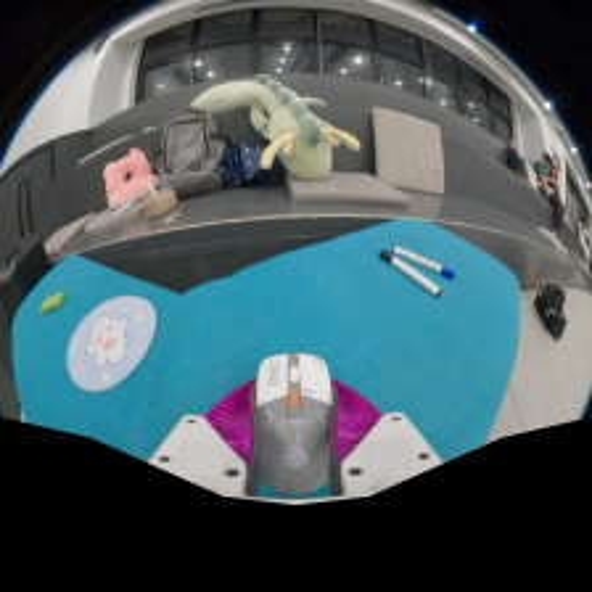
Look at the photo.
In this image, the depth of the surface at column 159, row 223 is roughly 65.8 centimeters.
The camera depth at the surface at column 371, row 181 is 95.4 centimeters.
The estimated depth of the surface at column 350, row 215 from the camera is 66.0 centimeters.
In the real scene, the surface at column 212, row 310 and the surface at column 371, row 181 are separated by 96.8 centimeters, point to point.
Weighing the surface at column 212, row 310 against the surface at column 249, row 191 for camera distance, the nearer is the surface at column 212, row 310.
Taking depth into account, the surface at column 418, row 146 and the surface at column 440, row 173 are 20.8 centimeters apart.
The camera depth at the surface at column 440, row 173 is 101.5 centimeters.
